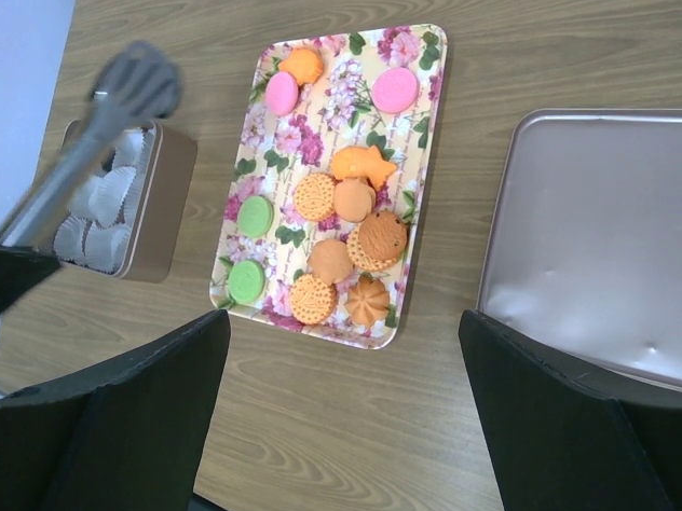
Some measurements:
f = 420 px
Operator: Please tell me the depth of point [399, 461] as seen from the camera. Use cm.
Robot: around 34.8 centimetres
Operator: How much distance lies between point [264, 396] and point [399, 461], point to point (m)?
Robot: around 0.146 metres
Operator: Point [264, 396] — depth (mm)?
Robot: around 418 millimetres
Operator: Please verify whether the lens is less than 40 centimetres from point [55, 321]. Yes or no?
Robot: no
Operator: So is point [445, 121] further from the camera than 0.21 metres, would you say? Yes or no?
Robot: yes
